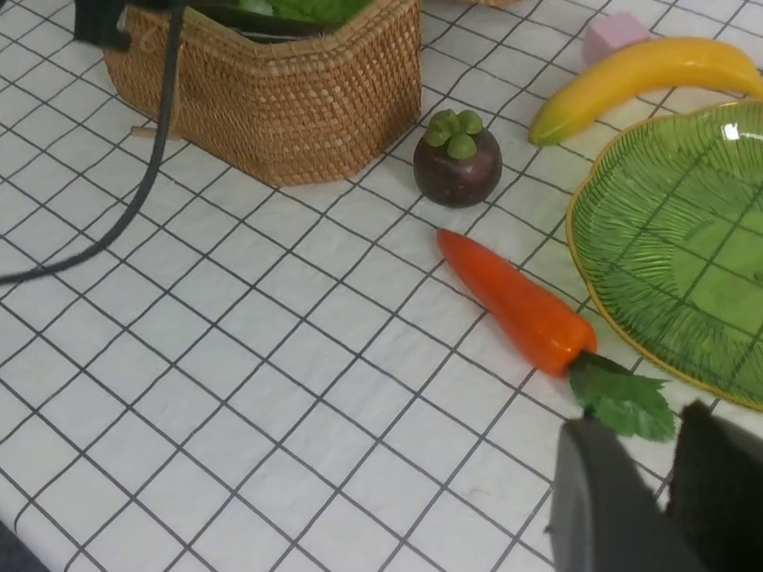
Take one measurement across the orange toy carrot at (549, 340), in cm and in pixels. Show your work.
Real span ≈ 4.1 cm
Opposite edges: (532, 363), (573, 310)
Span in pixels = sqrt((573 - 532)^2 + (363 - 310)^2) = 67 px
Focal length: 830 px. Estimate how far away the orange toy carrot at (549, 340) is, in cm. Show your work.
Distance from the camera = focal length * real span / span in pixels = 830 * 4.1 / 67 = 50.8 cm
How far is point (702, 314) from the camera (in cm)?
54.0
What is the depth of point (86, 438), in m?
0.536
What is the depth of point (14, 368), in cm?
57.5
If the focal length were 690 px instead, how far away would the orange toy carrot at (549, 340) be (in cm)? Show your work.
Distance from the camera = focal length * real span / span in pixels = 690 * 4.1 / 67 = 42.2 cm
